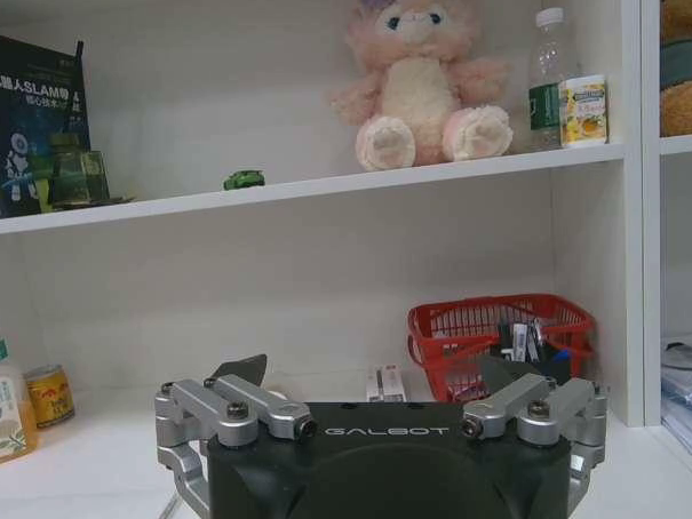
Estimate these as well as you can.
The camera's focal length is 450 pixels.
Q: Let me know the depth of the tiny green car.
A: 23.0 inches
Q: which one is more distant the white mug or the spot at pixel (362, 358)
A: This image doesn't seem to have a white mug in it.
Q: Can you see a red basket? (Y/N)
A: Y
